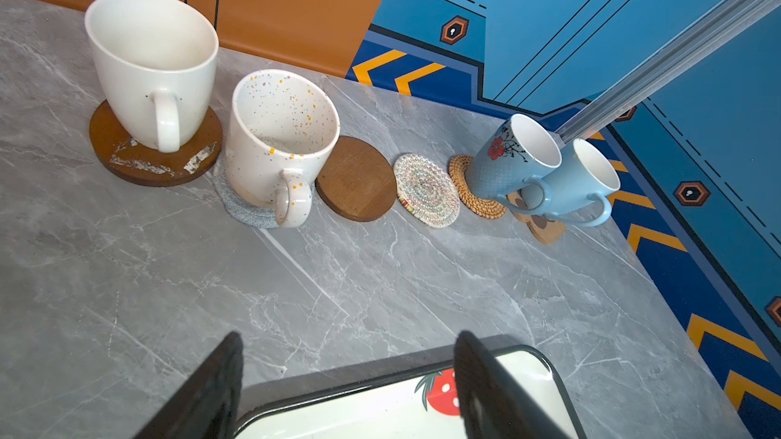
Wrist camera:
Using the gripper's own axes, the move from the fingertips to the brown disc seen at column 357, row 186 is 1.2 cm right, 8.6 cm down and 25.6 cm forward.
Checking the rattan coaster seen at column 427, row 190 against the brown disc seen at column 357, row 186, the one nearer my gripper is the brown disc.
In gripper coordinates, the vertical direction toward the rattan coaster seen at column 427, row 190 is down.
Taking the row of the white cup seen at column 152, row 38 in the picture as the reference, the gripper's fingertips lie below it.
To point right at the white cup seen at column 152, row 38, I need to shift 16.1 cm left and 6.8 cm up.
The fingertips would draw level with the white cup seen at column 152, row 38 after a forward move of 21.7 cm.
